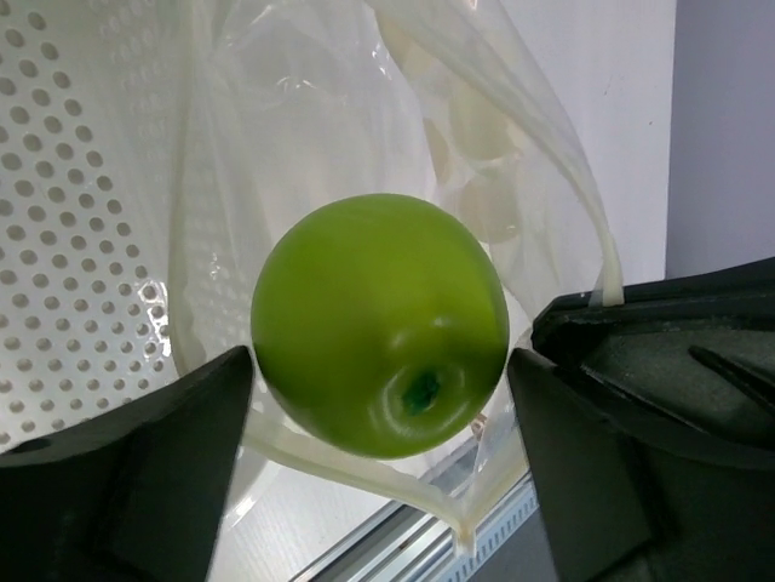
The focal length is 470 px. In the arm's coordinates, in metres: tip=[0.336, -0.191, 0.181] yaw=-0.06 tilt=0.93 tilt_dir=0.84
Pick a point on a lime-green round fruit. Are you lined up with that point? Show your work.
Lime-green round fruit: at (380, 315)
Where the gripper would land if lowered vertically: (383, 356)
Error right in the image ~ -0.021 m
Error up in the image ~ 0.021 m
Image right, in the arm's axes = (cos(yaw), sin(yaw)) = (cos(-0.06), sin(-0.06)) = (0.998, -0.060)
Image up, in the arm's axes = (-sin(yaw), cos(yaw)) = (0.060, 0.998)
Move = error right * image right + error up * image up = -0.021 * (0.998, -0.060) + 0.021 * (0.060, 0.998) = (-0.020, 0.022) m
Target = tip + move = (0.336, -0.191) + (-0.020, 0.022) = (0.316, -0.169) m
Length of the move = sqrt((-0.020)**2 + 0.022**2) = 0.030 m
Lined up (within 0.02 m)? 0.030 >= 0.02, so no
